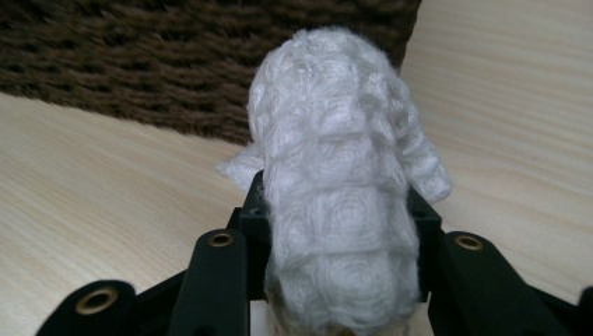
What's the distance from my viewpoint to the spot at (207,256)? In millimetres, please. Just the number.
64
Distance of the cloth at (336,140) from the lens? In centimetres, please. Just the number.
6.7
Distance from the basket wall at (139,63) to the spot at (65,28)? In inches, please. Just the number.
1.1
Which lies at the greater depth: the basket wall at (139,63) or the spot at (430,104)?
spot at (430,104)
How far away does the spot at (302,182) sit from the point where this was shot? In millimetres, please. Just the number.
68
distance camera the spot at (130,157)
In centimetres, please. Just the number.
15.3
